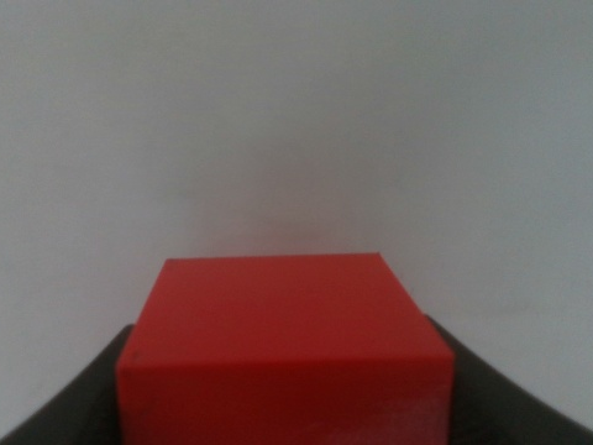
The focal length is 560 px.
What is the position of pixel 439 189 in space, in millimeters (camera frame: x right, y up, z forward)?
(38, 9, 151)

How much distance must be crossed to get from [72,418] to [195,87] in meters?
0.088

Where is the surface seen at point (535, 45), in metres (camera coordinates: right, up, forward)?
(0.060, 0.045, 0.144)

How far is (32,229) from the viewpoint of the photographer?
0.478ft

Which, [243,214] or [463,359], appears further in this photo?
[243,214]

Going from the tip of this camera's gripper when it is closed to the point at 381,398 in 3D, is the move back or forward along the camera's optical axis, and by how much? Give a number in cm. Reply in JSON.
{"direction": "back", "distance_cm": 3.1}

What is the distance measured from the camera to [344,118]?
14.5 cm

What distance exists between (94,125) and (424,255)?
0.094 metres

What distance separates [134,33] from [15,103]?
0.035 metres

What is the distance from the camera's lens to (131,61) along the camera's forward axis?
138 mm

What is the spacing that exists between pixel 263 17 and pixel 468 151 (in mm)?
63

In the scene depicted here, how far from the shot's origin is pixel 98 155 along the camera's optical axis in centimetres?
14.3

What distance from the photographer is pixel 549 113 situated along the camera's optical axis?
0.148m

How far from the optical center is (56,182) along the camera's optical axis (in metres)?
0.143

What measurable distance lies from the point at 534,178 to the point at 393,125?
0.133ft

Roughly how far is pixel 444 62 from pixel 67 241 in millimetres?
108

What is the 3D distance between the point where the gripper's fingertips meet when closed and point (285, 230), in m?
0.042

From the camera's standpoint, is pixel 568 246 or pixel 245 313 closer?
pixel 245 313

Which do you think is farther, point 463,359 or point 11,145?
point 11,145

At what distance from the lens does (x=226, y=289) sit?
11.5 cm

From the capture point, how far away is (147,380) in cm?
8.3

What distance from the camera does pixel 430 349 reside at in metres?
0.098

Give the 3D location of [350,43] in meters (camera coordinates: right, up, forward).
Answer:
(0.013, 0.045, 0.141)

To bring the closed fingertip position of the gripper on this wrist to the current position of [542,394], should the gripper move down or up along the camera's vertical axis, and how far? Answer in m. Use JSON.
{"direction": "down", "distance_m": 0.021}

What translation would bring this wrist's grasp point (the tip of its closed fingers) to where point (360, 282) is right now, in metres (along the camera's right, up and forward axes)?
(0.015, 0.016, 0.004)
